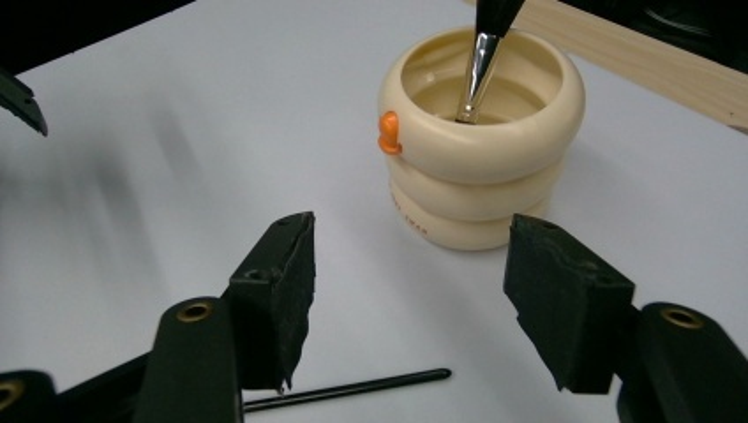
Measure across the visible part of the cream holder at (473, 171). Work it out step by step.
Physical span ≈ 9.0 cm
Edges: (380, 139), (572, 139)
Apparent span = 572 - 380 = 192 px
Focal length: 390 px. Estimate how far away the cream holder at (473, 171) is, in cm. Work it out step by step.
Depth = focal length · physical span / apparent span = 390 · 9.0 / 192 = 18.3 cm
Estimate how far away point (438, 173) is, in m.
0.184
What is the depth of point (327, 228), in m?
0.267
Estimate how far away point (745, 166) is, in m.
0.251
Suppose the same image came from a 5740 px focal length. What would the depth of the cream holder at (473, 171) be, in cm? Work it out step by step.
Depth = focal length · physical span / apparent span = 5740 · 9.0 / 192 = 269.1 cm
